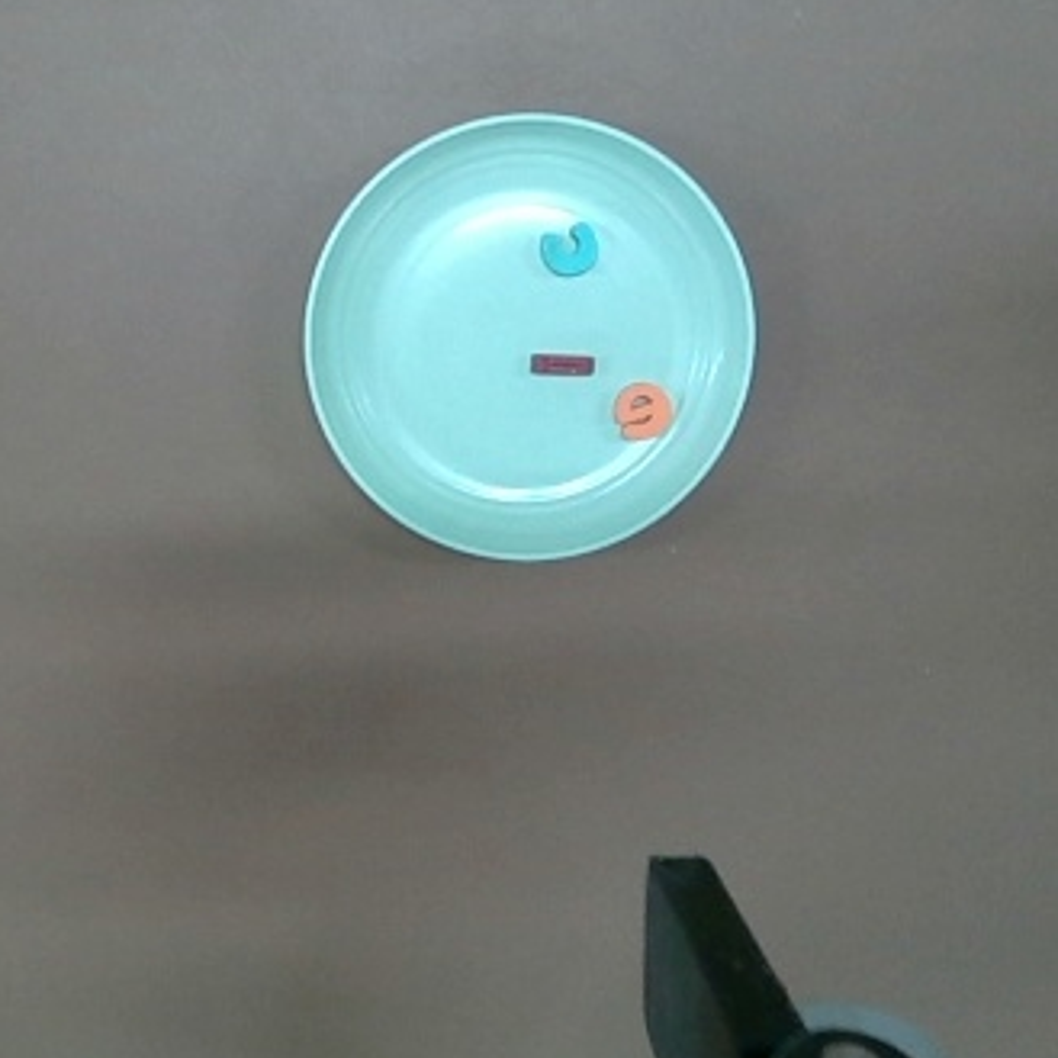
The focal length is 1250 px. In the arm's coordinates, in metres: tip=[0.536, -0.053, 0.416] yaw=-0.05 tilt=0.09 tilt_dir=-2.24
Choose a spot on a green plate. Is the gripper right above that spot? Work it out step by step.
Green plate: pixel (455, 278)
Spot straight below the gripper: (387, 402)
Gap right in the picture: about 0.031 m
Gap up in the picture: about 0.056 m
Picture right, in the arm's axes = (cos(yaw), sin(yaw)) = (cos(-0.05), sin(-0.05)) = (0.999, -0.050)
Picture up, in the arm's axes = (-sin(yaw), cos(yaw)) = (0.050, 0.999)
Move = gap right * picture right + gap up * picture up = 0.031 * (0.999, -0.050) + 0.056 * (0.050, 0.999) = (0.034, 0.054) m
Goal = tip + move = (0.536, -0.053) + (0.034, 0.054) = (0.570, 0.001) m
Distance to move = sqrt(0.034^2 + 0.054^2) = 0.064 m
Lined up (within 0.02 m)? 0.064 >= 0.02, so no
